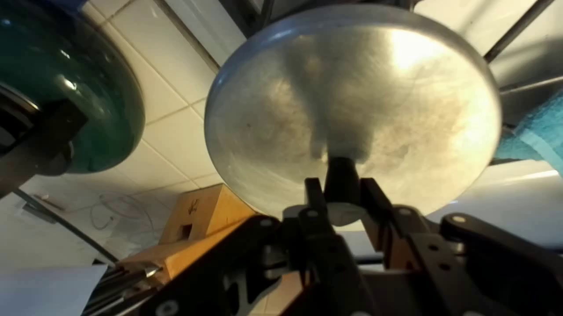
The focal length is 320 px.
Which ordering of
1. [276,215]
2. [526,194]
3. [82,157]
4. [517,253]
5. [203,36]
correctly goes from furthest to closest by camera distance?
[526,194] → [82,157] → [203,36] → [276,215] → [517,253]

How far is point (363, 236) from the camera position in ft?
1.422

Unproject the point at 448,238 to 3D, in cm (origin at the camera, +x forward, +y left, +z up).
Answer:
(11.7, -6.0, -2.8)

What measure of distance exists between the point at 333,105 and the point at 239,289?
0.088 meters

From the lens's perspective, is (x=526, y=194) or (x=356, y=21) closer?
(x=356, y=21)

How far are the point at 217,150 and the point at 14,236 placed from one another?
0.840 metres

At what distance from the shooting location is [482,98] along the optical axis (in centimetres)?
13.7

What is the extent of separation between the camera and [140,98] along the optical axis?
34.0 cm

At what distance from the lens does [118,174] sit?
1.667 ft

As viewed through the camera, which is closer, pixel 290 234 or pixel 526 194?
pixel 290 234

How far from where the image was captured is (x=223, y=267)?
9.5 cm

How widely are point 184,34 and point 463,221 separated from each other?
0.276m

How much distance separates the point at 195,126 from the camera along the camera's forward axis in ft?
1.277

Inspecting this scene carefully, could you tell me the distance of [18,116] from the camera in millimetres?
261

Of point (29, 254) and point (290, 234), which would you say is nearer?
point (290, 234)

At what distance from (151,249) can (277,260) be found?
14.76 inches

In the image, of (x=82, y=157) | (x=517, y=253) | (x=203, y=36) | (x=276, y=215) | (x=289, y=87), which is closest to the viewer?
(x=517, y=253)

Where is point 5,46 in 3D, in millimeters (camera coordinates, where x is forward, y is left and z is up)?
(251, 217, 89)

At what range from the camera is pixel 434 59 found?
0.127 m

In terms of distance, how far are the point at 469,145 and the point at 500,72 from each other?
0.654ft

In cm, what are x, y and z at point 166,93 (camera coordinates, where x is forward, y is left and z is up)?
(35.6, 12.9, 7.4)

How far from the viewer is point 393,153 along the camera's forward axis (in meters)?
0.163
